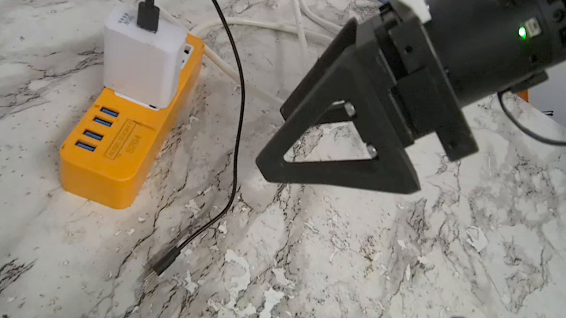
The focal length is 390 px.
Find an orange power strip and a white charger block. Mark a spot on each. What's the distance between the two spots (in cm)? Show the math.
Orange power strip: pixel (112, 147), depth ~ 25.2 cm
White charger block: pixel (143, 56), depth ~ 25.8 cm
Difference across the image ~ 5.9 cm
Depth difference = 25.8 - 25.2 = 0.6 cm
Total distance = sqrt(difference across the image**2 + depth difference**2) = sqrt(5.9**2 + 0.6**2) = 5.9 cm
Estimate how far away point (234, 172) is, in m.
0.309
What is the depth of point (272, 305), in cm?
25.1
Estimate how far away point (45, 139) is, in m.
0.276
